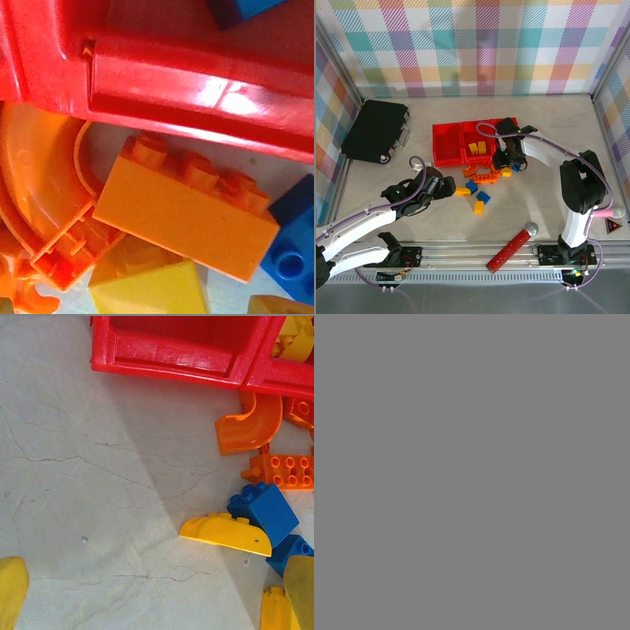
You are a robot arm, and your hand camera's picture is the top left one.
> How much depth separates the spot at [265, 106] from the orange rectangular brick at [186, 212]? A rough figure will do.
2 centimeters.
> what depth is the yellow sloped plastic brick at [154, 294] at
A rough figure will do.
12 centimeters.
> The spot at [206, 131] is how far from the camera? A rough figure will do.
9 centimeters.
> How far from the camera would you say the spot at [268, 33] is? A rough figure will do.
13 centimeters.
